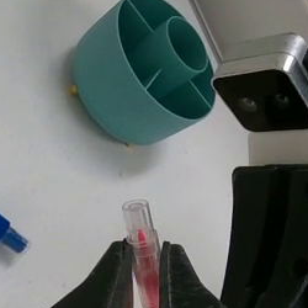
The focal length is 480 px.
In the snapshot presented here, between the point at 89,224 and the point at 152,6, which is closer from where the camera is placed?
the point at 89,224

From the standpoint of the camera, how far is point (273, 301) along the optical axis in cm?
18.6

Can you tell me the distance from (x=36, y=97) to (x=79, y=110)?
5.2 centimetres

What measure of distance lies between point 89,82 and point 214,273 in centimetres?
27.7

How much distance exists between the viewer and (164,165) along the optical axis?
23.54 inches

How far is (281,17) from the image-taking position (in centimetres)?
77.4

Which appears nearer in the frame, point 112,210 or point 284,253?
point 284,253

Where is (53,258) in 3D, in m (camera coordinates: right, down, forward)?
(-0.091, 0.095, 0.436)

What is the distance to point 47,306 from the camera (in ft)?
1.36

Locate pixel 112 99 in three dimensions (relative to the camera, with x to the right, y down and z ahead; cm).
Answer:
(-4.1, -5.4, 48.9)

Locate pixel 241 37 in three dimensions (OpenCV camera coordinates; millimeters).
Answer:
(146, -194, 825)

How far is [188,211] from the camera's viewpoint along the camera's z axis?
23.48 inches

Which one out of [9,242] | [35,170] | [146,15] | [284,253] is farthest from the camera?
[146,15]

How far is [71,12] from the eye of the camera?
0.58m

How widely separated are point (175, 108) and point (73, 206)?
0.16 meters

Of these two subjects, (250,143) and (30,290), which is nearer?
(250,143)

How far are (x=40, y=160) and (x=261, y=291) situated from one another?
315 millimetres

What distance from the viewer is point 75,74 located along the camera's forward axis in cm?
51.8

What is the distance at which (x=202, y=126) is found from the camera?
688 millimetres

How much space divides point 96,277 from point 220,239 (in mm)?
529

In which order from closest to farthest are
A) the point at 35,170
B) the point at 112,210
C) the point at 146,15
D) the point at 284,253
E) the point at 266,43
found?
the point at 284,253 < the point at 266,43 < the point at 35,170 < the point at 112,210 < the point at 146,15

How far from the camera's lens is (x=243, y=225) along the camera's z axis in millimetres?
215

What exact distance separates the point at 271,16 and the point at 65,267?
21.36 inches
